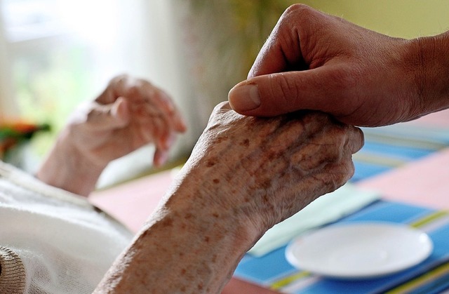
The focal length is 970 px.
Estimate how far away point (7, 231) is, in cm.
86.1
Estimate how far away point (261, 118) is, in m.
0.79
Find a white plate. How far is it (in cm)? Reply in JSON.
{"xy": [360, 249], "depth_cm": 101.8}
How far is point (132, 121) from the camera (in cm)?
123.6
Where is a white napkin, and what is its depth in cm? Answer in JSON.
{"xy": [316, 217], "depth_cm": 113.8}
